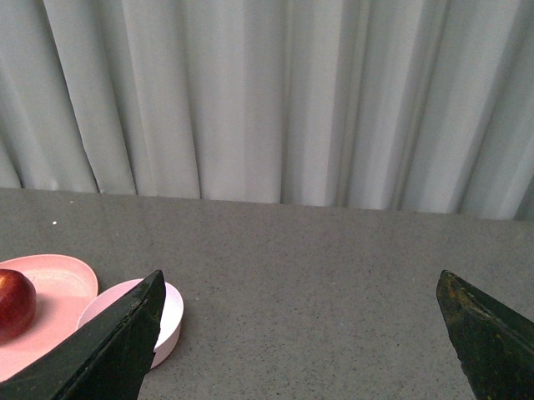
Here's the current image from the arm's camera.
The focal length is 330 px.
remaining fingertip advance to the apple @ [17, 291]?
22.1cm more.
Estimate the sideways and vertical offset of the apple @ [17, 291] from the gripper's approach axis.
It's 31.8cm to the left and 22.8cm down.
